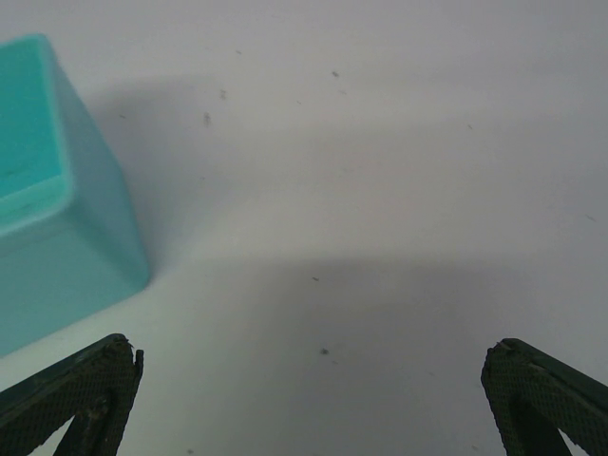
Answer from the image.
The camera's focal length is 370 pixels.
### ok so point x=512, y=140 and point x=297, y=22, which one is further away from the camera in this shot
point x=297, y=22

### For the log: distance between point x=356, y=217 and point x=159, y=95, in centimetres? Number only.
15.8

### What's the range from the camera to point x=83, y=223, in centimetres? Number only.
11.5

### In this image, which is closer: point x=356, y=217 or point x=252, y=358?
point x=252, y=358

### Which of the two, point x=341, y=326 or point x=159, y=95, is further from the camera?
point x=159, y=95

